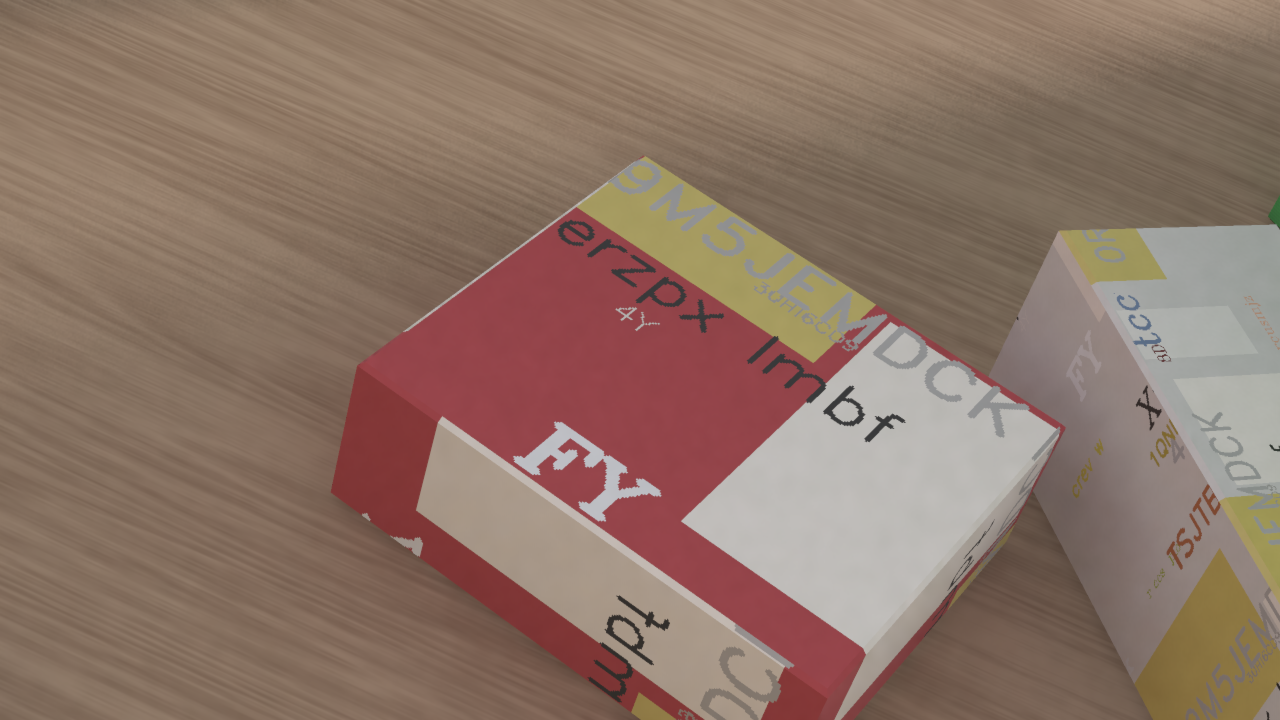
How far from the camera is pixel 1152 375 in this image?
0.35m

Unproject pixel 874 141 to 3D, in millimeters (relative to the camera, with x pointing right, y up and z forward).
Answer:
(47, 43, 450)

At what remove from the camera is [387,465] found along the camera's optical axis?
0.34m

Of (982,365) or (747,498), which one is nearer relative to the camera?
(747,498)

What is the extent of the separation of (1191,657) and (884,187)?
5.02 inches

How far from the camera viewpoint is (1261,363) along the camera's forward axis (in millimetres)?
363

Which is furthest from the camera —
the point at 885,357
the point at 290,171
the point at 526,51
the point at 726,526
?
the point at 526,51

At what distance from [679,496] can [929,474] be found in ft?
0.14

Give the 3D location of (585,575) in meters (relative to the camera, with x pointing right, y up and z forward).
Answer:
(-0.008, -0.031, 0.325)

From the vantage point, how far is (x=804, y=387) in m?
0.35

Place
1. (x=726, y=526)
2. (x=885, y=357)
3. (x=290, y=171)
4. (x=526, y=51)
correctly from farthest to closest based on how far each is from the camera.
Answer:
(x=526, y=51) > (x=290, y=171) > (x=885, y=357) > (x=726, y=526)

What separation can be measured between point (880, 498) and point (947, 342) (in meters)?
0.08

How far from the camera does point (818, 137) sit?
44.6cm

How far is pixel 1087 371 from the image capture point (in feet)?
1.22

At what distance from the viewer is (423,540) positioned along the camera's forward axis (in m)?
0.34

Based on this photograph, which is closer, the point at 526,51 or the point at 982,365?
the point at 982,365

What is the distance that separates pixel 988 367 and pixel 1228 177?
9.3 centimetres

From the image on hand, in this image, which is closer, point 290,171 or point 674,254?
point 674,254

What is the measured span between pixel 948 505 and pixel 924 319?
0.08 m

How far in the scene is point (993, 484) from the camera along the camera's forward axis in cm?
34.4

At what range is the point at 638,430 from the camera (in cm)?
33.4

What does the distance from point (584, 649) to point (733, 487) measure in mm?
32

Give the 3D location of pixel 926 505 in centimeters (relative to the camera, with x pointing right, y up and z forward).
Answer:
(4.3, -2.2, 33.7)
